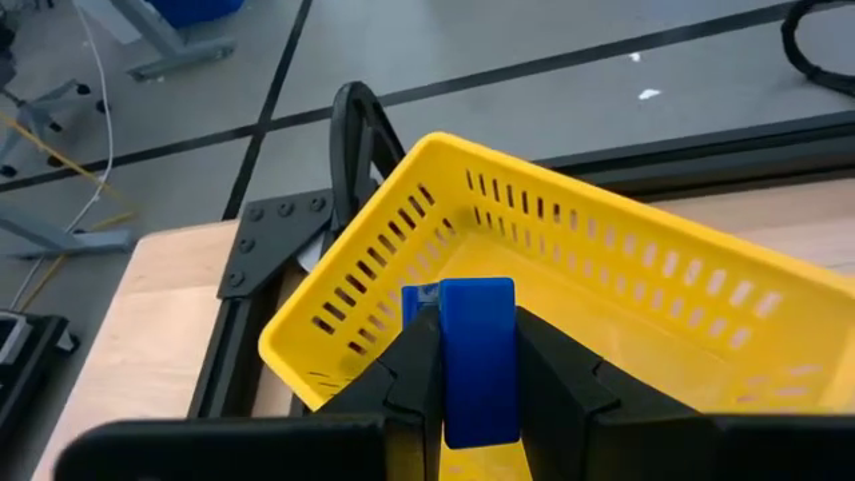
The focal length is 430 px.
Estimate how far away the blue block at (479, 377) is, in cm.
8.5
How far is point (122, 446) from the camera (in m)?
0.035
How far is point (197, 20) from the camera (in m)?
2.512
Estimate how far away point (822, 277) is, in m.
0.116
